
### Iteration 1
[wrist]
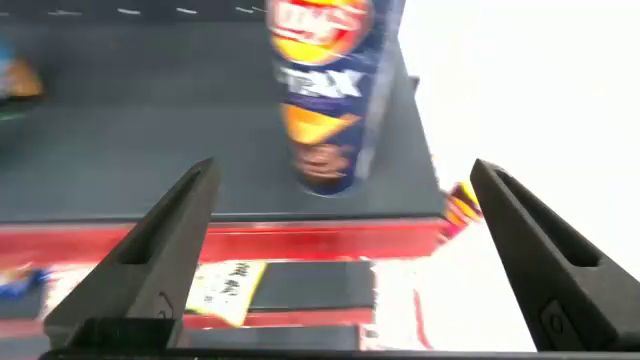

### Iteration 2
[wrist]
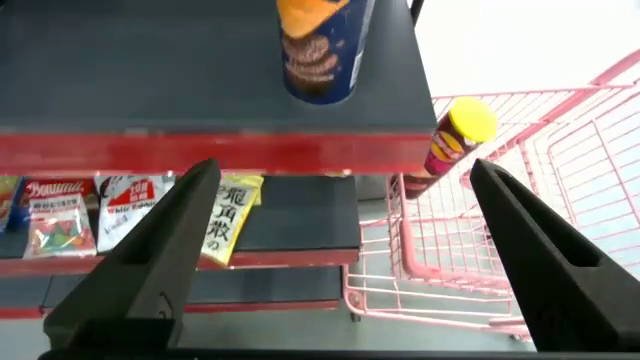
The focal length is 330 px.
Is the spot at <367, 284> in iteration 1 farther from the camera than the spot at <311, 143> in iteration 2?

Yes

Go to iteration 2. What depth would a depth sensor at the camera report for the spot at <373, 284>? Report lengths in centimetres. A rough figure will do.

112 centimeters


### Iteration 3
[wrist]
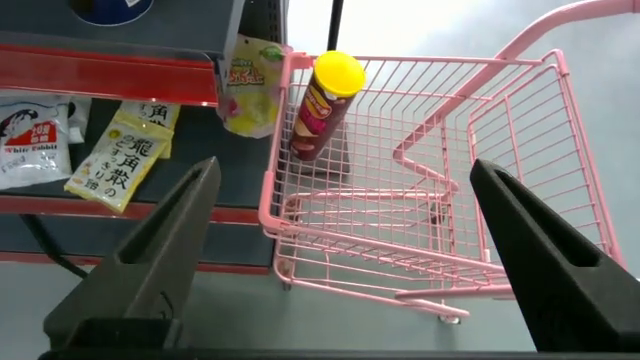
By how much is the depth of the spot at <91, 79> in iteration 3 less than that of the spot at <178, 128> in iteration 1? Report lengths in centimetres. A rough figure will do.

4 centimeters

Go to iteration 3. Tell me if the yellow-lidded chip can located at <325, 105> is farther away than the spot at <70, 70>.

Yes

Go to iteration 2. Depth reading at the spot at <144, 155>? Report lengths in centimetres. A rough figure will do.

28 centimeters

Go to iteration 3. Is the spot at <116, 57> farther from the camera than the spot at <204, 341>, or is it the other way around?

The spot at <204, 341>

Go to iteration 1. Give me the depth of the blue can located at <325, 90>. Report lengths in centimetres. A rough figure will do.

18 centimeters

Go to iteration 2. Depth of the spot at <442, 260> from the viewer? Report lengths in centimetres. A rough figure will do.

118 centimeters

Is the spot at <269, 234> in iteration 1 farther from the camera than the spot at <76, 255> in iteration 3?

No

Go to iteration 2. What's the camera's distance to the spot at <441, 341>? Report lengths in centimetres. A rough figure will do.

107 centimeters

